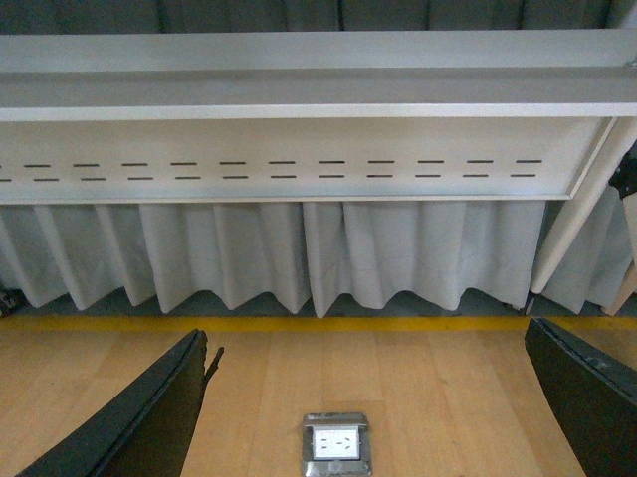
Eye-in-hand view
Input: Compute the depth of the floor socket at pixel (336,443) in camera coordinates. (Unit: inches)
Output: Looks like 27.3 inches.
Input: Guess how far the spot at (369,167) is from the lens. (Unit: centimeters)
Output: The camera is 73.8 centimeters from the spot at (369,167).
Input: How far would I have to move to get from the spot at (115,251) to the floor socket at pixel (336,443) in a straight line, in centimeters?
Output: 61.8 centimeters
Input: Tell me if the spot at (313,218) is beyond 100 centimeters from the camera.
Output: no
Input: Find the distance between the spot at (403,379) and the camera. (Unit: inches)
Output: The spot at (403,379) sits about 31.7 inches away.
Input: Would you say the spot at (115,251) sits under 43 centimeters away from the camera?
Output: no
